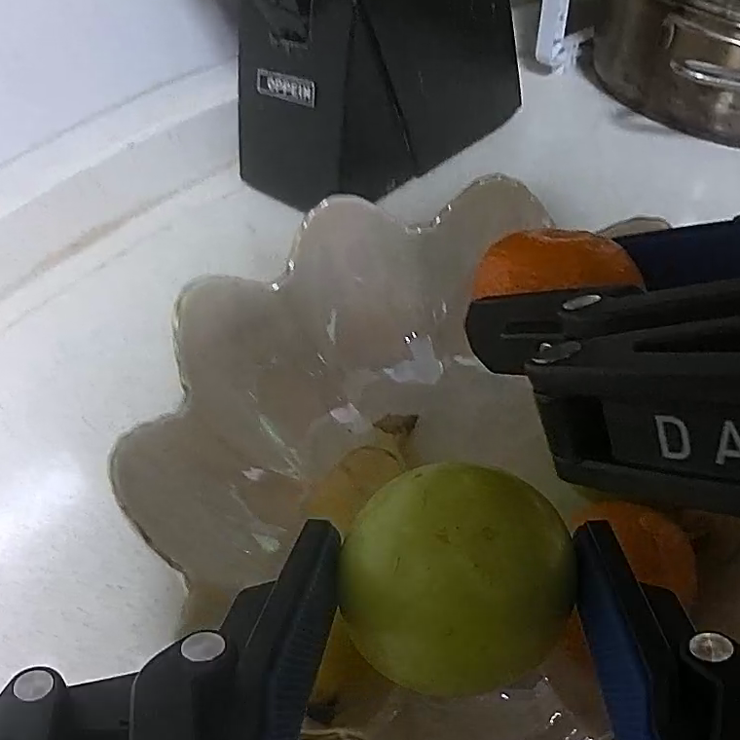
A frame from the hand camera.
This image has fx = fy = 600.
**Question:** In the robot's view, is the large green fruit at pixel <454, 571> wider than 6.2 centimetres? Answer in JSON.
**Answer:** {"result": false}

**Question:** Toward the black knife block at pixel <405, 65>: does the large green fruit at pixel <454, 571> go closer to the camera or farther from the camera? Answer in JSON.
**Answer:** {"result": "farther"}

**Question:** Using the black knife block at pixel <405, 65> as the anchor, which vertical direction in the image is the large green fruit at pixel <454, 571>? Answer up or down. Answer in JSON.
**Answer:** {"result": "down"}

